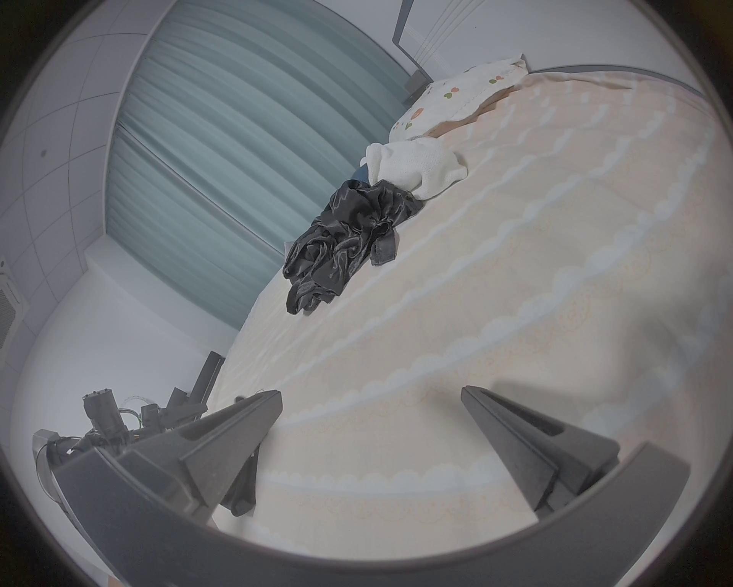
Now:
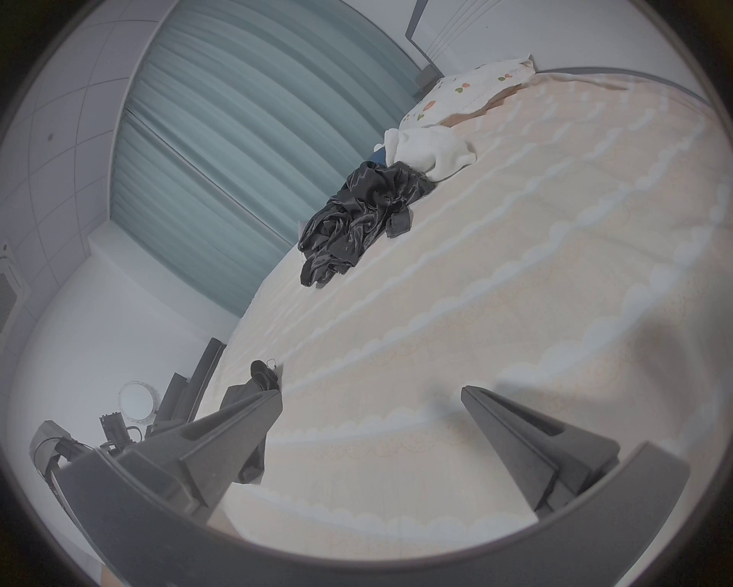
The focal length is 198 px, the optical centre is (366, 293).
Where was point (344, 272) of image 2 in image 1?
[329, 301]
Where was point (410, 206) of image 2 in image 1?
[396, 229]
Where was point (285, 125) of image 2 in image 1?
[275, 138]
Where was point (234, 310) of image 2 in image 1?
[233, 323]
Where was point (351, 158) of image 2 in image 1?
[343, 168]
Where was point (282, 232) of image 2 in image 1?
[277, 245]
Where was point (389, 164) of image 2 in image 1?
[373, 183]
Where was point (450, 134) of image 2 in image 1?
[437, 147]
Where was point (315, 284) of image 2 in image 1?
[302, 311]
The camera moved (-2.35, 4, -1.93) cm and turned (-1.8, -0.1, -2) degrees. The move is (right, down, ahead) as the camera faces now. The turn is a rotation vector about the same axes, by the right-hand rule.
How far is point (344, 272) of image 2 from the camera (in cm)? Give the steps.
Match in image 1: (329, 301)
Lens distortion: small
Without the rotation = (329, 301) rotated by (1.8, 0.1, 2) degrees = (329, 293)
Parallax in y = 293 - 272 = 21 px
Pixels from centre = 293 - 293 = 0 px
Depth = (focal length × move down - pixels from centre × move ahead) / parallax = (198 × 4 - 0 × (-1.93)) / 21 = (792 - 0) / 21 = 792 / 21 = 37.7 cm
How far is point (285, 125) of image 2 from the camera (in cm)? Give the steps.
Match in image 1: (275, 138)
Lens distortion: too large to triangulate
Depth by eye ≈ 109.2 cm
